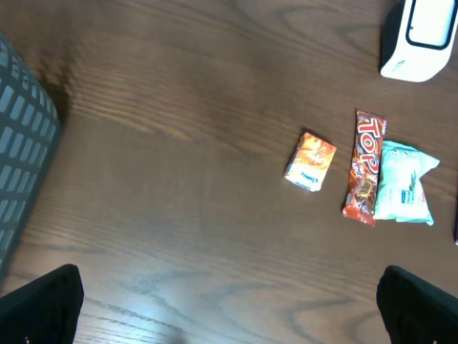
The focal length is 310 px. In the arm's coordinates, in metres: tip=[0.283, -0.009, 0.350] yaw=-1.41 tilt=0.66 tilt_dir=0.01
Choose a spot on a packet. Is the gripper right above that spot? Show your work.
Packet: pixel (402, 205)
Spot straight below the gripper: (197, 243)
Error right in the picture ≈ 0.294 m
Error up in the picture ≈ 0.057 m
Picture right, in the arm's axes = (cos(yaw), sin(yaw)) = (cos(-1.41), sin(-1.41)) = (0.160, -0.987)
Picture up, in the arm's axes = (-sin(yaw), cos(yaw)) = (0.987, 0.160)
Move = error right × picture right + error up × picture up = 0.294 × (0.160, -0.987) + 0.057 × (0.987, 0.160) = (0.103, -0.281) m
New position = tip + move = (0.283, -0.009) + (0.103, -0.281) = (0.386, -0.290) m
Distance to move = √(0.103² + (-0.281)²) = 0.299 m
Lined up (within 0.02 m)? 0.299 ≥ 0.02, so no
